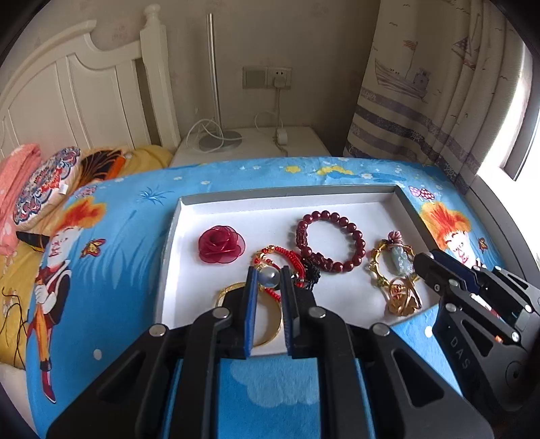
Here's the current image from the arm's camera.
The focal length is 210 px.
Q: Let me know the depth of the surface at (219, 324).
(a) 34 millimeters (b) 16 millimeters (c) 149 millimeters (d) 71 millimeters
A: (d)
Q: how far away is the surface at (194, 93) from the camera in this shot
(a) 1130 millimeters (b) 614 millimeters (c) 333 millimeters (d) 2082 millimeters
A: (b)
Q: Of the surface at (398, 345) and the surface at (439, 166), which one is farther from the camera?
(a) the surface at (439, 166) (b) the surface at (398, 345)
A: (a)
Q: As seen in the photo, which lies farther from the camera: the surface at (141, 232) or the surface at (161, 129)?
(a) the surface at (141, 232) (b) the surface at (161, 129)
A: (b)
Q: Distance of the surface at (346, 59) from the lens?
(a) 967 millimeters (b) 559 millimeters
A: (b)
